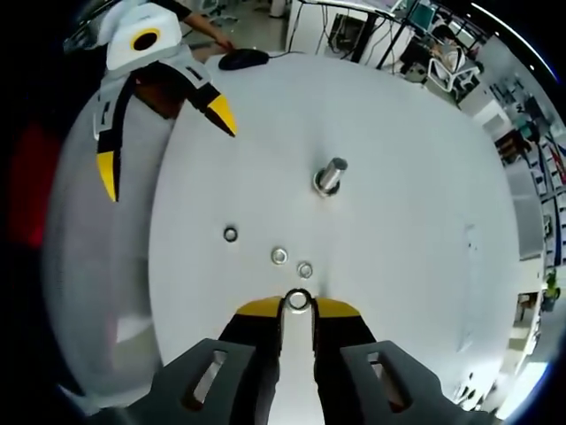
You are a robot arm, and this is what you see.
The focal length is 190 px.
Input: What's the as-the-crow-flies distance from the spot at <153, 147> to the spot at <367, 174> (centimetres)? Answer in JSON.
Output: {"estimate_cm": 33.8}
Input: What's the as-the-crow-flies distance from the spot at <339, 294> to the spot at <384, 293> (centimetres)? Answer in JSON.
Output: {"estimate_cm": 6.9}
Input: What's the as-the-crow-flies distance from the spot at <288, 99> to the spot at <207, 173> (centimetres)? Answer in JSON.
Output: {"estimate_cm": 18.7}
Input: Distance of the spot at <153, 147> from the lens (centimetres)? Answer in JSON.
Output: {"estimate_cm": 22.6}
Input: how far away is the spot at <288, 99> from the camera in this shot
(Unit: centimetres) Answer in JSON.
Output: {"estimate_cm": 28.1}
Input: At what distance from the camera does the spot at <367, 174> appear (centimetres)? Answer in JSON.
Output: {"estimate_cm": 25.9}
